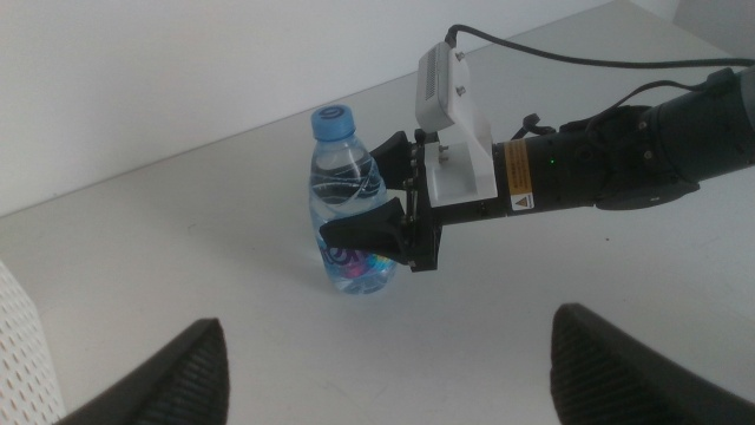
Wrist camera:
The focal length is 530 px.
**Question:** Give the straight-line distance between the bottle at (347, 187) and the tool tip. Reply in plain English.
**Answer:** The bottle at (347, 187) is located 27.5 cm from the end effector's fingertips.

